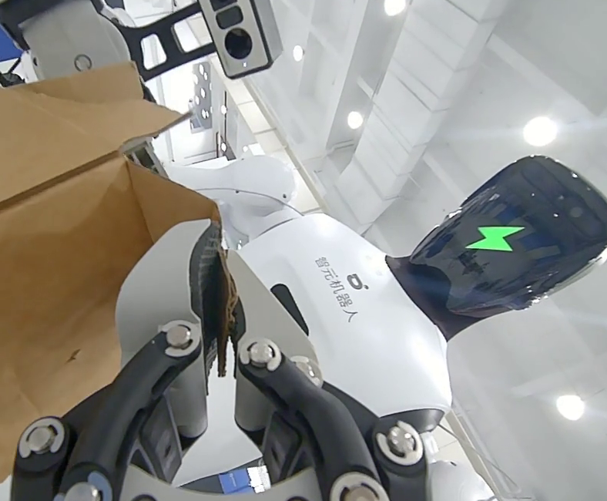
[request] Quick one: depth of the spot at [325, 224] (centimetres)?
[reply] 48.8 centimetres
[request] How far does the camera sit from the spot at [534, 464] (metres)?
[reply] 4.931 metres
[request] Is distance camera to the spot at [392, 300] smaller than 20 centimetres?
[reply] nope
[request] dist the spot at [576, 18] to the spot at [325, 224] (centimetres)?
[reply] 478.5 centimetres
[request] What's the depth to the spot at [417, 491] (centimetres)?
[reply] 6.8 centimetres
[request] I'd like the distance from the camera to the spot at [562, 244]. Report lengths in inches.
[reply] 18.9 inches
